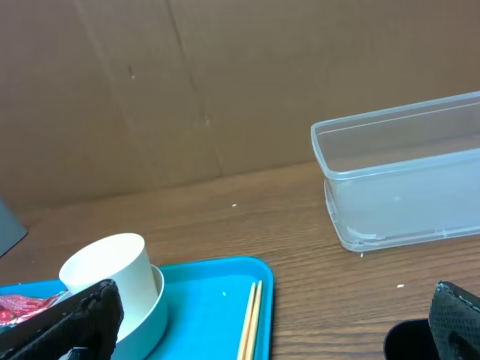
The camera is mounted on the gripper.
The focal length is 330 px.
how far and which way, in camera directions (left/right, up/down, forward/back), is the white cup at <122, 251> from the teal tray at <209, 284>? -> Left by 3.0 inches; up by 2.0 inches; back by 2.2 inches
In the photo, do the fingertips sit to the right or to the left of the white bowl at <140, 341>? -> Right
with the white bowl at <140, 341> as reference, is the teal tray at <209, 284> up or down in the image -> Up
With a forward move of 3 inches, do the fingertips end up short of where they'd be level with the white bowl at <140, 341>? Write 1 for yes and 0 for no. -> 1
